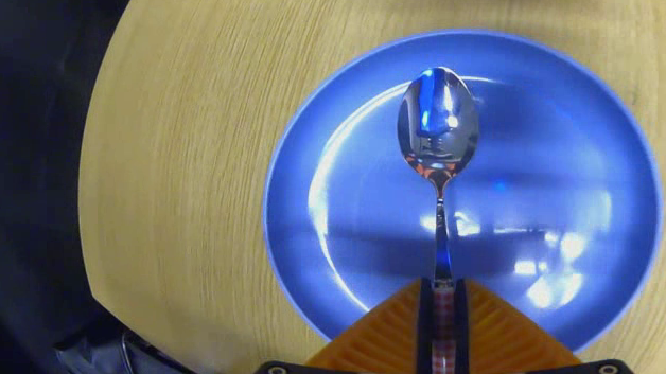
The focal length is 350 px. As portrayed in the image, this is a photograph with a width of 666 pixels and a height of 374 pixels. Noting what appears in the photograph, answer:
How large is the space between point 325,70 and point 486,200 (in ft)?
0.467

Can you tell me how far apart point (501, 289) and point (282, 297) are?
0.478 ft

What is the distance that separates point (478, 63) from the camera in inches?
6.53

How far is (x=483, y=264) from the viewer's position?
176mm

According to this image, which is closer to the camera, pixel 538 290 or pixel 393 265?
pixel 538 290

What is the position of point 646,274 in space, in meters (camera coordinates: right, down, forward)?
(0.148, 0.060, 0.117)

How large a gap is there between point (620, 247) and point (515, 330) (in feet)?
0.329

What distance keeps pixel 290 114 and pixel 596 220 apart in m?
0.205

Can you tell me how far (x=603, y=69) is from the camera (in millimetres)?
150

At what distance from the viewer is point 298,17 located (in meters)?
0.236

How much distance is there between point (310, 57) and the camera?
0.753 feet

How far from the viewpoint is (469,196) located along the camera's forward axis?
7.05 inches

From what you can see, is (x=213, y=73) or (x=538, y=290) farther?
(x=213, y=73)

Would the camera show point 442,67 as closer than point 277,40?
Yes

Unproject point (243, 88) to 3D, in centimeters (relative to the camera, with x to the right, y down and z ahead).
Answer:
(-7.3, -8.2, 25.3)

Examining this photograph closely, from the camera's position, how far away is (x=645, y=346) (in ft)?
0.448

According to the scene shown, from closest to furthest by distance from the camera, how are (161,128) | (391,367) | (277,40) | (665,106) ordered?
1. (391,367)
2. (665,106)
3. (277,40)
4. (161,128)

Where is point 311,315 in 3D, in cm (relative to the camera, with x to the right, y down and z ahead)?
(-1.8, 8.9, 20.1)

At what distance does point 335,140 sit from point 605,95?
155 millimetres

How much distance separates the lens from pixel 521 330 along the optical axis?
9.3 centimetres

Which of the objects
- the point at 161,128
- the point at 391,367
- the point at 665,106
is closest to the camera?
the point at 391,367

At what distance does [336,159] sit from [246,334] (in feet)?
0.585

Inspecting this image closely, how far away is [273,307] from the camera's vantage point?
0.241 meters
